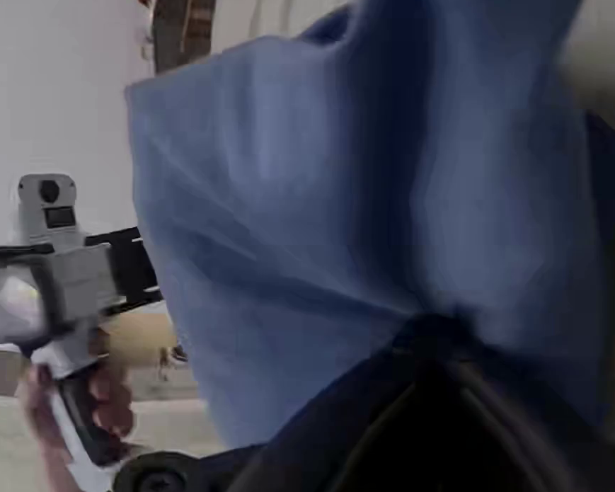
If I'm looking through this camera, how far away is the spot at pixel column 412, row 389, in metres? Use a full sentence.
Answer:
The depth of the spot at pixel column 412, row 389 is 0.081m.
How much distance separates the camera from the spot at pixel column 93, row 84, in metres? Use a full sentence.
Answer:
In camera coordinates, the spot at pixel column 93, row 84 has a depth of 2.107m.
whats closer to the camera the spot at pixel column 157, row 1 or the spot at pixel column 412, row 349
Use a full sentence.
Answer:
Of the spot at pixel column 157, row 1 and the spot at pixel column 412, row 349, the shallower in depth is the spot at pixel column 412, row 349.
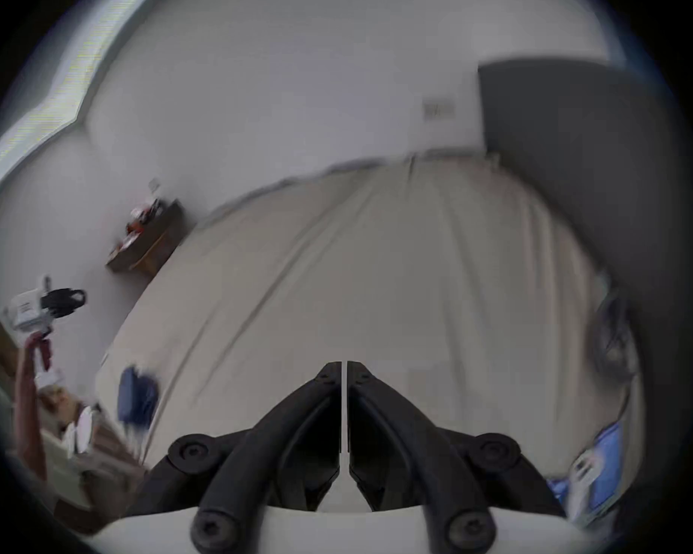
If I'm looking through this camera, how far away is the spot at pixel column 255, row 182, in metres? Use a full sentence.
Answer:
The depth of the spot at pixel column 255, row 182 is 1.237m.
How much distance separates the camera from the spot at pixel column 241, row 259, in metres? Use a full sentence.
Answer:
In camera coordinates, the spot at pixel column 241, row 259 has a depth of 0.844m.
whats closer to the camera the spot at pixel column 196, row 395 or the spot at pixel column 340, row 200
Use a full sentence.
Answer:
Of the spot at pixel column 196, row 395 and the spot at pixel column 340, row 200, the shallower in depth is the spot at pixel column 196, row 395.
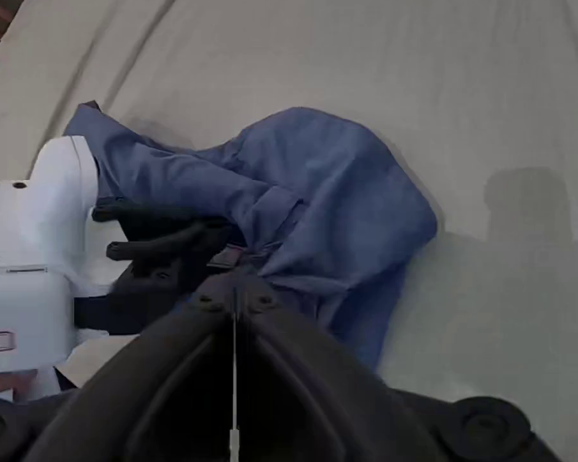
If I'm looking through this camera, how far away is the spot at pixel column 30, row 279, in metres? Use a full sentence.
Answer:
The depth of the spot at pixel column 30, row 279 is 0.130m.
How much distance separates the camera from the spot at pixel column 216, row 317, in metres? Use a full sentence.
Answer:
In camera coordinates, the spot at pixel column 216, row 317 has a depth of 0.091m.
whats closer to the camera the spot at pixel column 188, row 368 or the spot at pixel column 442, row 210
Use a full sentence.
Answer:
Of the spot at pixel column 188, row 368 and the spot at pixel column 442, row 210, the shallower in depth is the spot at pixel column 188, row 368.
